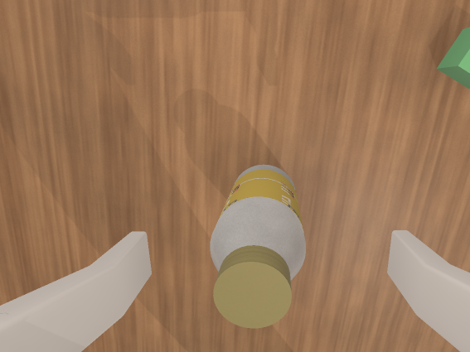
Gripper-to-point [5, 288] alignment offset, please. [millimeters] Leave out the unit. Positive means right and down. -224, 104
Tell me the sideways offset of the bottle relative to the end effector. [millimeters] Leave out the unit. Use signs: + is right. -4
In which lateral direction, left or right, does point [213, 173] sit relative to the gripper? left
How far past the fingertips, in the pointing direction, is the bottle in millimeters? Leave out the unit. 18
